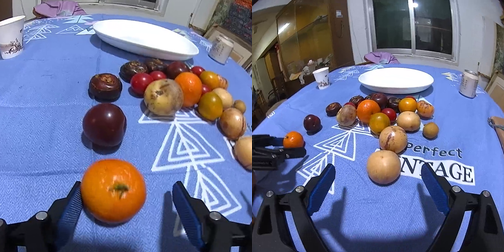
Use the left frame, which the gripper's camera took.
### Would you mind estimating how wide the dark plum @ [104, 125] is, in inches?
1.5 in

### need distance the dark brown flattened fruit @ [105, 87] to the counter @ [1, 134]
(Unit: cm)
13.1 cm

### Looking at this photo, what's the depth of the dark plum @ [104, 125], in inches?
4.9 in

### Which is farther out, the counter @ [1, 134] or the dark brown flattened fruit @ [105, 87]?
the dark brown flattened fruit

